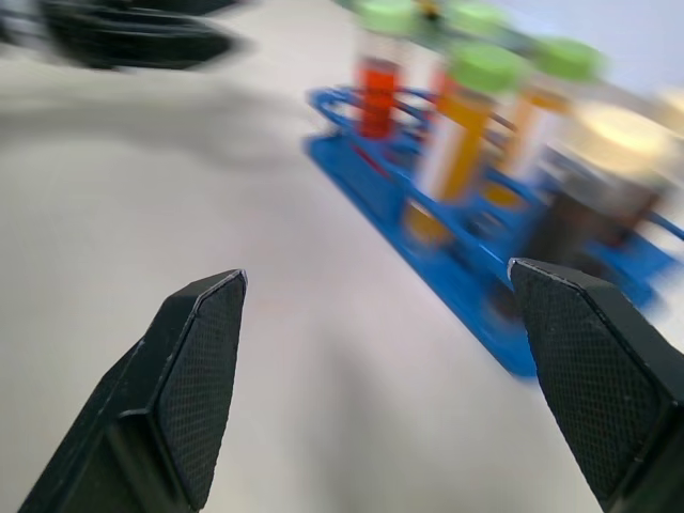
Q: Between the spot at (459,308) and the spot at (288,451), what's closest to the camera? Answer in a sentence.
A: It's the spot at (288,451).
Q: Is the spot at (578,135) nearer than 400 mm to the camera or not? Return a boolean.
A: True
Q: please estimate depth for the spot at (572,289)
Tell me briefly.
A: 75 mm or so.
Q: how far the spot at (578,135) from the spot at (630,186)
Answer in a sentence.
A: I'd say 26 mm.
